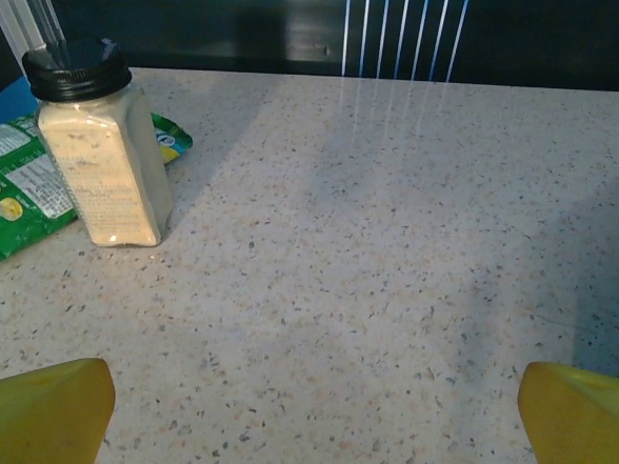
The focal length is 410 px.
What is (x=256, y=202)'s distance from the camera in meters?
0.274

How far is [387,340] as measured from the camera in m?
0.200

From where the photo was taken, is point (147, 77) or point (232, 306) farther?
point (147, 77)

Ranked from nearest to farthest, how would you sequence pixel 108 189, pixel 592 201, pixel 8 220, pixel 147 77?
pixel 108 189 < pixel 8 220 < pixel 592 201 < pixel 147 77

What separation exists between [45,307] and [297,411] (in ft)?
0.466

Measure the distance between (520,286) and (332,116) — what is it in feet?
0.699

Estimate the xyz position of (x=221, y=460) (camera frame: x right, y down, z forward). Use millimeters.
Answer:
(-35, 90, 160)

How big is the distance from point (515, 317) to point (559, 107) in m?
0.265

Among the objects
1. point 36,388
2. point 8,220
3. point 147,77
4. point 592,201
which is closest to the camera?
point 36,388

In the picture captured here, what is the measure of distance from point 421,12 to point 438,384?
355 mm

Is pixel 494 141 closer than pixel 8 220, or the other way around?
pixel 8 220

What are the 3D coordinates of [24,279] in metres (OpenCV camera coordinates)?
(-0.158, 0.026, 0.224)

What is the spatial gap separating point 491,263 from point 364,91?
230 millimetres

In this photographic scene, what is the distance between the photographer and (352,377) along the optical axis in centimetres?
18.6

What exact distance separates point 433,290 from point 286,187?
0.401ft

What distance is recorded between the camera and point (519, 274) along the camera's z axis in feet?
0.759

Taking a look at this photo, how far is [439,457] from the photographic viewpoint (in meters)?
0.162

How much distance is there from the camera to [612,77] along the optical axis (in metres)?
0.421

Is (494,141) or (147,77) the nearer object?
(494,141)

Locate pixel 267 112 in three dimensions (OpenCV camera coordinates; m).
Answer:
(-0.037, -0.107, 0.365)

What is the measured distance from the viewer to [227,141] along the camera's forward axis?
329 millimetres

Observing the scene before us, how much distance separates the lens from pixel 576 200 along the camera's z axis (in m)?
0.281

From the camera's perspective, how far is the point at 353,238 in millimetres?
251
